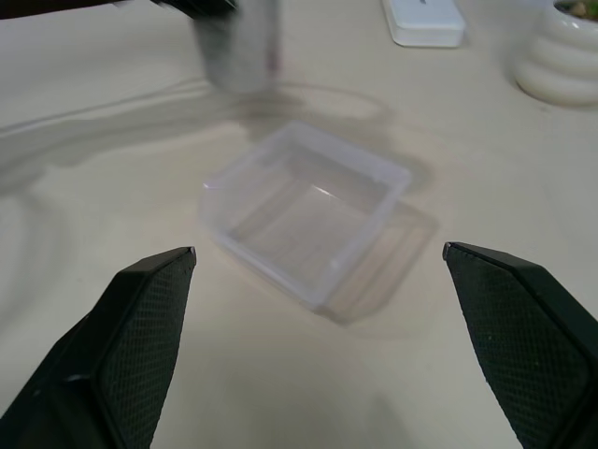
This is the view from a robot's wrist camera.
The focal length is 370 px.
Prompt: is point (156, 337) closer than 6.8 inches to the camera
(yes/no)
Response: Yes

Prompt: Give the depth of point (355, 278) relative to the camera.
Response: Maybe 9.7 inches.

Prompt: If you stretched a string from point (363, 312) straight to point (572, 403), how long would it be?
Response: The distance is about 6.7 inches.

